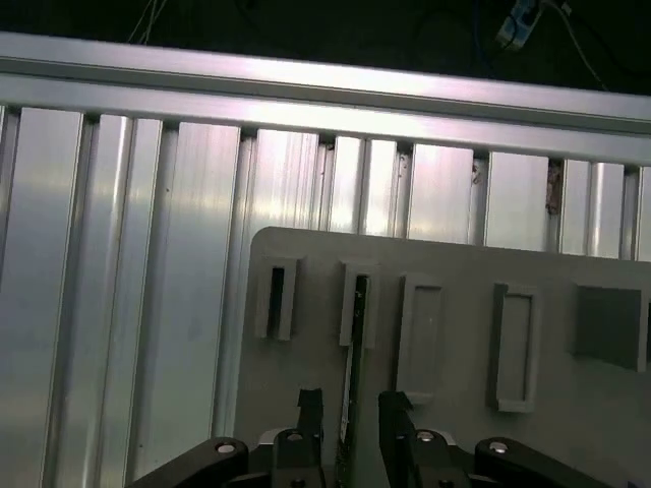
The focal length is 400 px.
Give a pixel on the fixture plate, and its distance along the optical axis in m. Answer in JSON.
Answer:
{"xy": [458, 275], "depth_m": 0.195}

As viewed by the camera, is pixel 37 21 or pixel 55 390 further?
pixel 37 21

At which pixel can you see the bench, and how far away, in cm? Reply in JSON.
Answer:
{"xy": [123, 306], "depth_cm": 20.0}

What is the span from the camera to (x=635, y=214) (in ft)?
0.69

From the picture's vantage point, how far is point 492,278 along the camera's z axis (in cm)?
19.5

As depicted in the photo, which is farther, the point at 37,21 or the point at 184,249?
the point at 37,21

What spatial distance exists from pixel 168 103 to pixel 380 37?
99.6 cm

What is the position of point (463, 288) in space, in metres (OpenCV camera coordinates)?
(0.067, 0.018, 0.195)

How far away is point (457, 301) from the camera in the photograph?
0.638ft

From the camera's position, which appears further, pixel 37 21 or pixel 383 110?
pixel 37 21

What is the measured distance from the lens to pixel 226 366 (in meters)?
0.20

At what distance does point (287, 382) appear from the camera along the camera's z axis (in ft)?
0.63

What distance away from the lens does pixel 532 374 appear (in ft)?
0.60

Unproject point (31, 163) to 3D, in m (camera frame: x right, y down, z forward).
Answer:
(-0.147, -0.044, 0.201)

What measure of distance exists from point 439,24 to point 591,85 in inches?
17.03

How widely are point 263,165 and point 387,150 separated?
0.06 meters

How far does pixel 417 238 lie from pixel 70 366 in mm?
184

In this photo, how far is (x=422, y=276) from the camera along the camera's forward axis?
0.19 m

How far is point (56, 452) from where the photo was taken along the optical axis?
7.72 inches
